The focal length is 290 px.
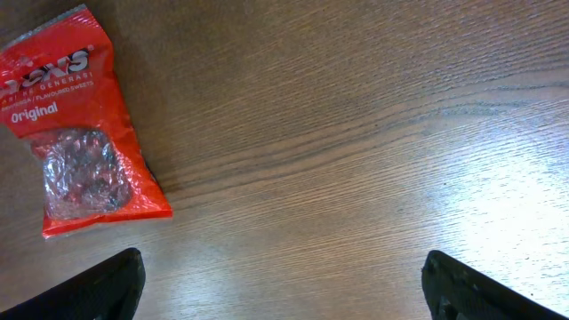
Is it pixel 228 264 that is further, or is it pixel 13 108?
pixel 228 264

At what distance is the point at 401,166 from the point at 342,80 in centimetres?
7.8

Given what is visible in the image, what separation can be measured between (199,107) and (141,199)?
0.090m

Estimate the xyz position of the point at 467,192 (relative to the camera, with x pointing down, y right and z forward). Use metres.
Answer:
(0.025, 0.138, 0.214)

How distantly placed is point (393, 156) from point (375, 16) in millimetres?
98

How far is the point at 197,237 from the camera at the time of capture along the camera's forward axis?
0.268 m

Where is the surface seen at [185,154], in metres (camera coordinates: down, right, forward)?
(-0.004, -0.081, 0.242)

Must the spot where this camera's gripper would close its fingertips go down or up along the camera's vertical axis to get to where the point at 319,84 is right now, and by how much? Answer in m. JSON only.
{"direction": "up", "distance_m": 0.088}

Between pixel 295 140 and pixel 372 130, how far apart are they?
2.27 inches

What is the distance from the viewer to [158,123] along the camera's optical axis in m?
0.237

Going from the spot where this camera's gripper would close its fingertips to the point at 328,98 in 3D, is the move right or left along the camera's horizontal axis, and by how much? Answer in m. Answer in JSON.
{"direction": "right", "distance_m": 0.034}

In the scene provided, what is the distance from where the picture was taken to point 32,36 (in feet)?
0.661

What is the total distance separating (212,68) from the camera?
8.48 inches

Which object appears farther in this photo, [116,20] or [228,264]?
[228,264]

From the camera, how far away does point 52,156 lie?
22.2 centimetres

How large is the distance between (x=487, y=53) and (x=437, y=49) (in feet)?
0.100

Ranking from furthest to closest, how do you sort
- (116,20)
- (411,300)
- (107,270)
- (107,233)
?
(107,233)
(411,300)
(116,20)
(107,270)

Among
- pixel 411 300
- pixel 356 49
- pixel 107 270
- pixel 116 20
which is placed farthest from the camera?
pixel 411 300

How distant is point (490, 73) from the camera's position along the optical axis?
0.187 metres

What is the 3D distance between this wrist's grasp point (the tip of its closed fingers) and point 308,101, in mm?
141

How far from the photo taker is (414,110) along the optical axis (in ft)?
0.661

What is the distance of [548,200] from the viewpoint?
0.676ft

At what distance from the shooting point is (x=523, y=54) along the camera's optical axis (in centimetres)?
18.0

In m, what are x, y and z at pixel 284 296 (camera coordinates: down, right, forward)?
(0.131, 0.003, 0.274)

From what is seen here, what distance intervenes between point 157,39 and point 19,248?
0.288 metres

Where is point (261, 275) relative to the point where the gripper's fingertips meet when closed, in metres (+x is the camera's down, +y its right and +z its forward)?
(0.074, -0.019, 0.175)

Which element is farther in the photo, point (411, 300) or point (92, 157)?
point (411, 300)
